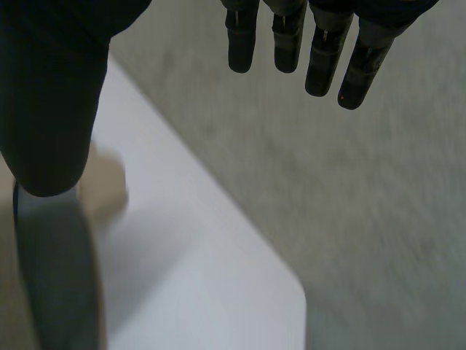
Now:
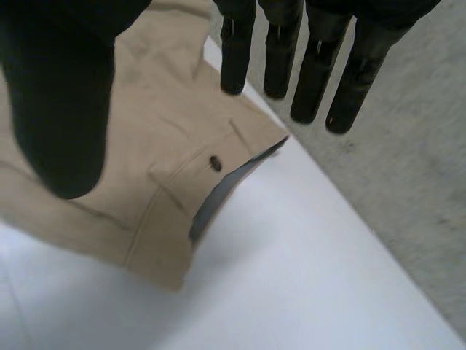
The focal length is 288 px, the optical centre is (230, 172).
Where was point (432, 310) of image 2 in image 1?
[271, 252]
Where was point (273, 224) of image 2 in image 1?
[138, 203]
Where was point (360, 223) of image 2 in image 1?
[220, 192]
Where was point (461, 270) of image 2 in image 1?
[288, 220]
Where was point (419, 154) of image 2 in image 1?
[259, 136]
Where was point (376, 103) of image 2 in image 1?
[228, 92]
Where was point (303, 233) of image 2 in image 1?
[166, 207]
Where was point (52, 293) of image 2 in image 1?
out of view
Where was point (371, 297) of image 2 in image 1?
[223, 249]
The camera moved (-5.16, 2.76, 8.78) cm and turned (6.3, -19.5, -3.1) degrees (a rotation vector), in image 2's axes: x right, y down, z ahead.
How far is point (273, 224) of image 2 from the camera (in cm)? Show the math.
Same point in image 1: (138, 203)
Lens distortion: small
Corrected for the turn = (138, 203) rotated by (-6.3, 19.5, 3.1) degrees = (236, 231)
Shift in x = 236 − 273 = -37 px
Pixels from centre = 236 − 230 = 6 px
Depth = (focal length × move right − pixels from centre × move ahead) ÷ shift = (288 × (-5.16) − 6 × 8.78) ÷ (-37) = (-1486.08 − 52.68) ÷ (-37) = -1538.76 ÷ (-37) = 41.6 cm
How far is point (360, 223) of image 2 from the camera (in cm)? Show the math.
Same point in image 1: (220, 192)
Lens distortion: small
Corrected for the turn = (220, 192) rotated by (-6.3, 19.5, 3.1) degrees = (319, 228)
Shift in x = 319 − 360 = -41 px
Pixels from centre = 319 − 230 = 89 px
Depth = (focal length × move right − pixels from centre × move ahead) ÷ shift = (288 × (-5.16) − 89 × 8.78) ÷ (-41) = (-1486.08 − 781.42) ÷ (-41) = -2267.5 ÷ (-41) = 55.3 cm
